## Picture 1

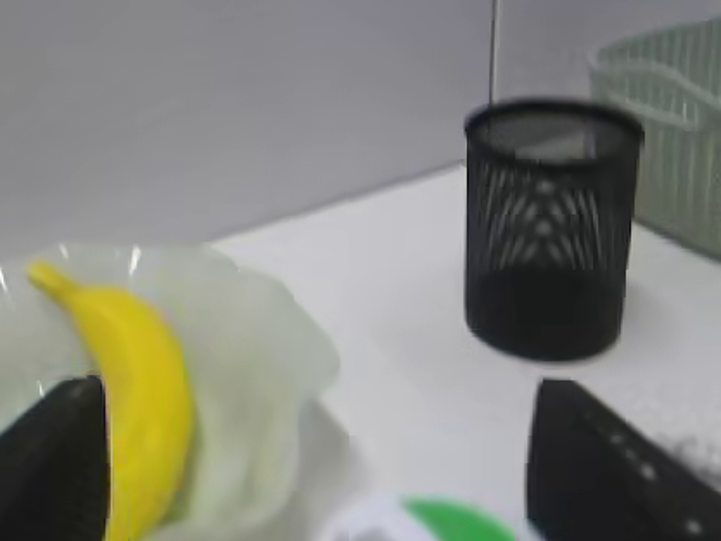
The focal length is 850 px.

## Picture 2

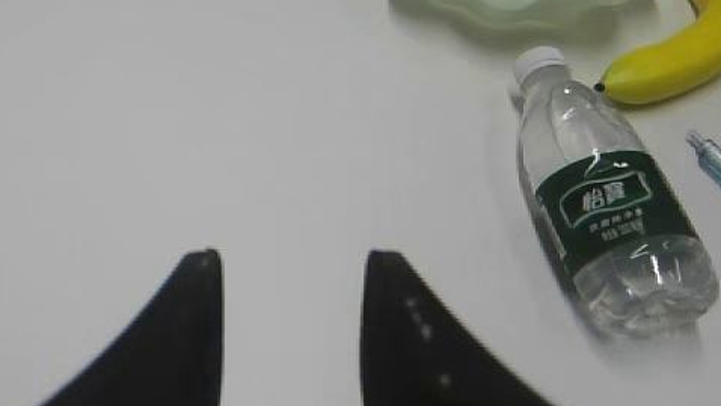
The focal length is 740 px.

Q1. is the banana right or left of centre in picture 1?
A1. left

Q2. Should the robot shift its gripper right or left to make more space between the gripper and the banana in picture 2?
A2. left

